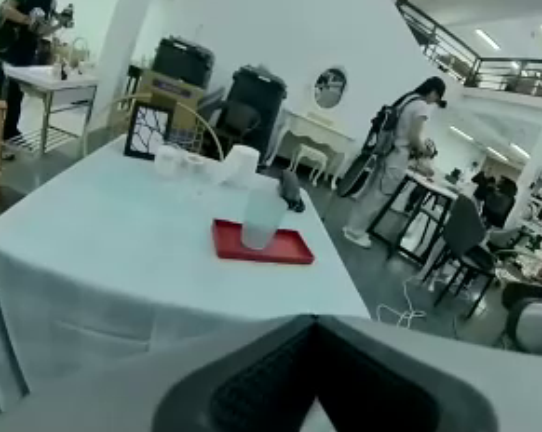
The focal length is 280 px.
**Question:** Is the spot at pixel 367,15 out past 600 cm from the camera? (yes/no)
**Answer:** No

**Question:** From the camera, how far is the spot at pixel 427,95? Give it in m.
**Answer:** 1.883 m

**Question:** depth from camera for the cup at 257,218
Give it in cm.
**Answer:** 51.9 cm

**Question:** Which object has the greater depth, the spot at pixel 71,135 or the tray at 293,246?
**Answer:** The spot at pixel 71,135

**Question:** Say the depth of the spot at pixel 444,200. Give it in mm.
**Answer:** 2306 mm

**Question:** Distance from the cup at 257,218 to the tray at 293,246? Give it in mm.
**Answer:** 121 mm

